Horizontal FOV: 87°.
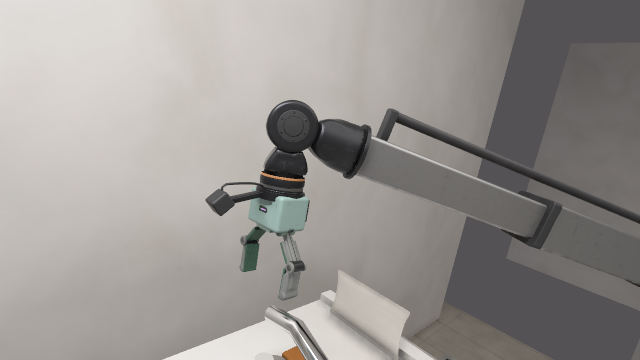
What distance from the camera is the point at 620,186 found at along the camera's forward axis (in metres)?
3.501

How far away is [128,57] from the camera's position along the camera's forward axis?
2.403 feet

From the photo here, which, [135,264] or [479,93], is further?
[479,93]

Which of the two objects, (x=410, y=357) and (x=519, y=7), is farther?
(x=519, y=7)

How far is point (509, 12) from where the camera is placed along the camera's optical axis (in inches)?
80.65

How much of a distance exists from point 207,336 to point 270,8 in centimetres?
101.8

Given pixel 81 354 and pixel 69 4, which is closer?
pixel 69 4

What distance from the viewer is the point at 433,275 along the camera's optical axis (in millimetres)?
2301

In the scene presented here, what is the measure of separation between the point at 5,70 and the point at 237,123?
48.5cm

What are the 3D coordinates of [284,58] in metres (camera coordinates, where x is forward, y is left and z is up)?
(1.011, 0.107, 0.366)

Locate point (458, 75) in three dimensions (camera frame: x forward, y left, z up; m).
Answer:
(1.804, -0.744, 0.561)

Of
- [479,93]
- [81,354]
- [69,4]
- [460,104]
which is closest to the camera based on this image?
[69,4]

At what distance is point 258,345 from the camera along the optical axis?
0.749 metres

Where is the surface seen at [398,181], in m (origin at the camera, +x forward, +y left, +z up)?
(0.479, -0.112, -0.002)

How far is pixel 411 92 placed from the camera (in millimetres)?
1533

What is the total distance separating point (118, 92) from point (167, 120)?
119 mm

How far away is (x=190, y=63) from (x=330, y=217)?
0.780 metres

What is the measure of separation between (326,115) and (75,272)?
84.6 centimetres

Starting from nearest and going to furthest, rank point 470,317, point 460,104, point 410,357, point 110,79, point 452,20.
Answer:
point 110,79 → point 410,357 → point 452,20 → point 460,104 → point 470,317

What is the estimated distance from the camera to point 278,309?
437 millimetres

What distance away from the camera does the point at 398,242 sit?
5.980ft

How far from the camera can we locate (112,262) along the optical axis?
0.820 m

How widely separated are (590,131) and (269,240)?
4.073 meters
